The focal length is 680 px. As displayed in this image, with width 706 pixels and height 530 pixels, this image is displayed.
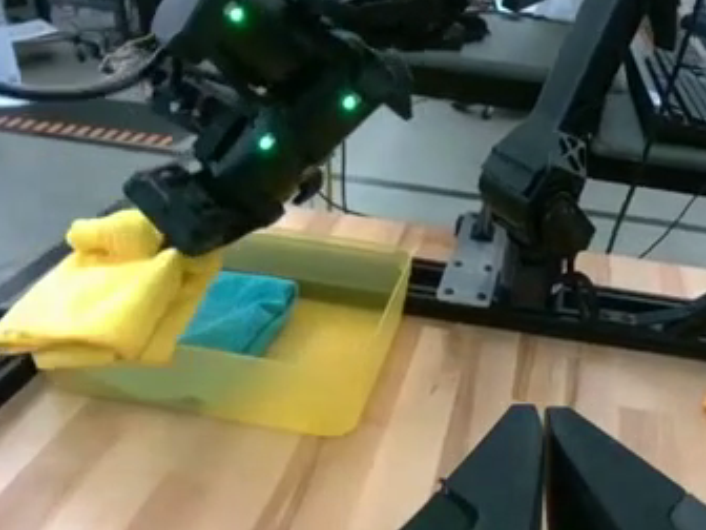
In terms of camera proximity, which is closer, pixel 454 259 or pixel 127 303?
pixel 127 303

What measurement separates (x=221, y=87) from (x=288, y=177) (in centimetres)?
6.6

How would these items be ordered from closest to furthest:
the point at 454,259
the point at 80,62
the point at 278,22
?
the point at 278,22
the point at 454,259
the point at 80,62

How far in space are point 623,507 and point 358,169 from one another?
305.3 cm

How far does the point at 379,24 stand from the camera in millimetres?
409

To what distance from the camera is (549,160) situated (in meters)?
0.53

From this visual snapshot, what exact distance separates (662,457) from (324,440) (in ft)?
0.82

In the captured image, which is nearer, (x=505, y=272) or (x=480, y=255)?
(x=505, y=272)

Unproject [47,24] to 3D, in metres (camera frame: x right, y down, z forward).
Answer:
(-1.618, -1.293, 4.142)

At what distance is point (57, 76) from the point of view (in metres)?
3.94

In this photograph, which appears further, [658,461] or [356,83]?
[658,461]

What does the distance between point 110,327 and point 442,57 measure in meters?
0.61

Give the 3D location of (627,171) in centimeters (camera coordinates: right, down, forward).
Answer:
(35.5, -12.3, 84.6)

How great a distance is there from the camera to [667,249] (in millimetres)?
2401

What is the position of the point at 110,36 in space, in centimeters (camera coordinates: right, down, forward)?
(-135.0, -129.3, 430.2)

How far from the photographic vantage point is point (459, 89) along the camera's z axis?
88.9cm

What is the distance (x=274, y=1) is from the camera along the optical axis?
15.43 inches

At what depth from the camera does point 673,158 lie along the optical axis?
0.82 m

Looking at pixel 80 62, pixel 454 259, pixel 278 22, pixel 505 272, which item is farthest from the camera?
pixel 80 62

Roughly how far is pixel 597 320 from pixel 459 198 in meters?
2.29

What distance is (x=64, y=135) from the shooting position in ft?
10.96

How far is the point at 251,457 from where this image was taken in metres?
0.48

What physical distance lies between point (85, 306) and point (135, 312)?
0.03m
